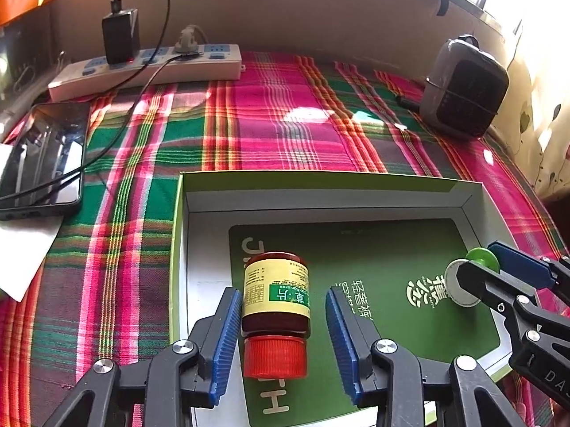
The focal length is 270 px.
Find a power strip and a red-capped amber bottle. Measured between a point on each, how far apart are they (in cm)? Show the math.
Power strip: pixel (83, 78), depth ≈ 22.4 cm
Red-capped amber bottle: pixel (276, 291), depth ≈ 11.1 cm
Gap in the image plane ≈ 30.6 cm
Depth gap = 22.4 − 11.1 = 11.3 cm
Distance = √(gap in the image plane² + depth gap²) = √(30.6² + 11.3²) = 32.6 cm
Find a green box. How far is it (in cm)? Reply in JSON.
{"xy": [376, 236], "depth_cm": 18.0}
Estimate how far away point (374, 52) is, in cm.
40.2
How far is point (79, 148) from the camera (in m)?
0.175
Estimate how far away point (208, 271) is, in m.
0.145
